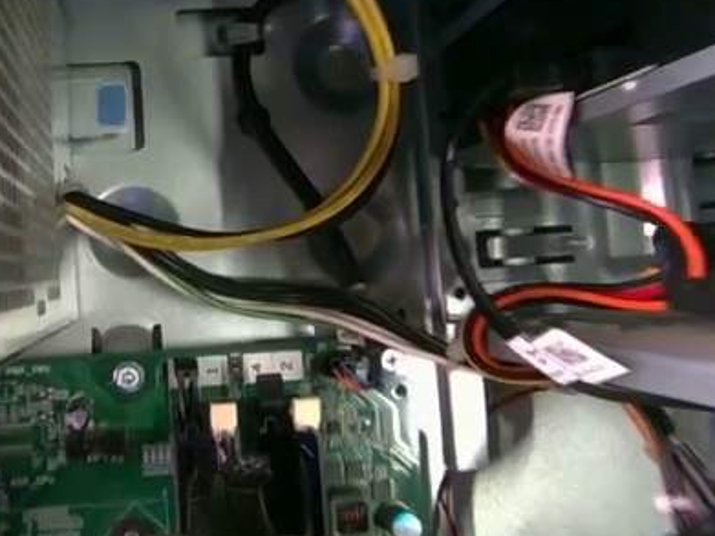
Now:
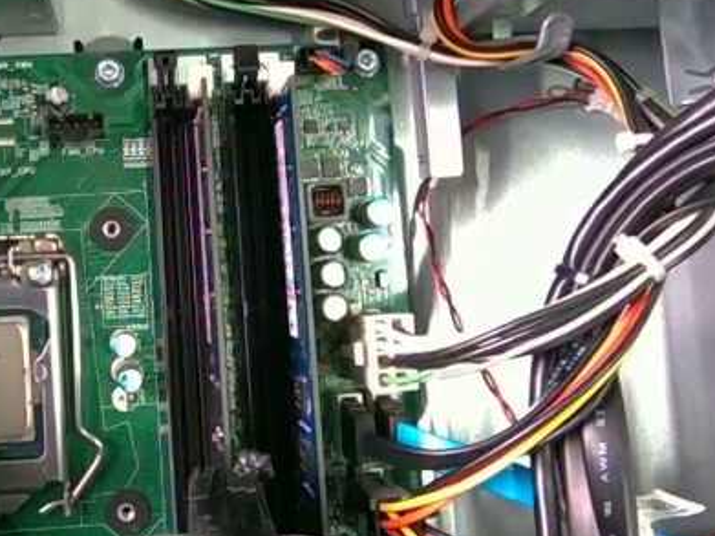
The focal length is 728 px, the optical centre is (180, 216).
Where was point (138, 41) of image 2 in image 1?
[156, 330]
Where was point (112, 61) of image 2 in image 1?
[132, 365]
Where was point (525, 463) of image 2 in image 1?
out of view
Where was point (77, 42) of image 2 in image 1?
[95, 331]
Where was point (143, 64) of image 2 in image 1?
[163, 367]
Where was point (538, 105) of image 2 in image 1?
hidden
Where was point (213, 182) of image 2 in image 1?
hidden
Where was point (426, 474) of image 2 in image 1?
out of view
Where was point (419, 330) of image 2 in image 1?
out of view
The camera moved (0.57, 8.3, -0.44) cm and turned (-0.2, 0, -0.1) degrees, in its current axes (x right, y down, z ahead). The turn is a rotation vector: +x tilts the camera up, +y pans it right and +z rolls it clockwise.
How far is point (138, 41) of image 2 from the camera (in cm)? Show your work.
Same point in image 1: (156, 330)
Lens distortion: small
With the camera's turn undone = (156, 330) rotated by (0.2, 0, 0.1) degrees = (156, 327)
Shift in y = 327 - 41 = 286 px
Pixels from centre = 327 - 216 = 111 px
Depth = (focal length · move down - pixels from centre · move ahead) / shift = (728 · 8.3 - 111 · (-0.44)) / 286 = (6042.4 - (-48.84)) / 286 = 6091.24 / 286 = 21.3 cm
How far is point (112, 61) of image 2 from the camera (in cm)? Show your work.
Same point in image 1: (132, 365)
Lens distortion: small
With the camera's turn undone = (132, 365) rotated by (0.2, 0, 0.1) degrees = (132, 362)
Shift in y = 362 - 61 = 301 px
Pixels from centre = 362 - 216 = 146 px
Depth = (focal length · move down - pixels from centre · move ahead) / shift = (728 · 8.3 - 146 · (-0.44)) / 301 = (6042.4 - (-64.24)) / 301 = 6106.64 / 301 = 20.3 cm
